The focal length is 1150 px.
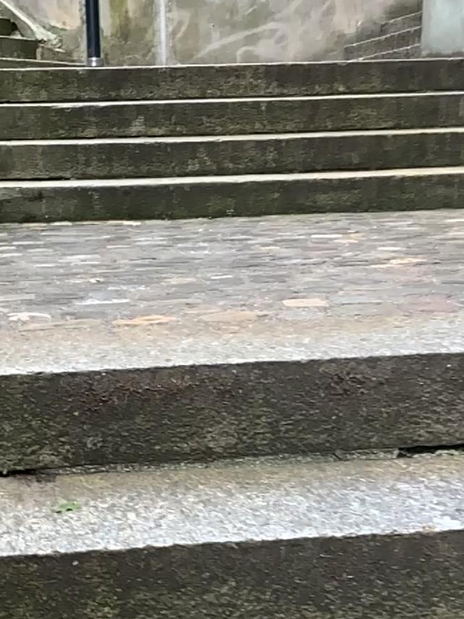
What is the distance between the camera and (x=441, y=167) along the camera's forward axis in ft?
15.5

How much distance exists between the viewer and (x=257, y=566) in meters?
1.54

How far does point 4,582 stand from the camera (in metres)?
1.47

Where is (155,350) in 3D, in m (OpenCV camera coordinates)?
(-0.12, 0.07, 1.84)

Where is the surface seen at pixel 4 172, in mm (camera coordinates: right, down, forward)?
(-946, -570, 4781)

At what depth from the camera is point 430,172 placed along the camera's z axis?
469 cm

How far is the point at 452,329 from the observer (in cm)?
202

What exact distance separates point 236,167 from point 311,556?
338 cm

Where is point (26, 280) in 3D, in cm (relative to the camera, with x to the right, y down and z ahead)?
(-48, -7, 265)

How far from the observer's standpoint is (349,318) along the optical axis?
214cm

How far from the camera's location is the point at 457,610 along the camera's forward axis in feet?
5.25

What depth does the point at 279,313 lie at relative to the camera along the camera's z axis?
2.19 meters

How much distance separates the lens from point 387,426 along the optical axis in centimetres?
187
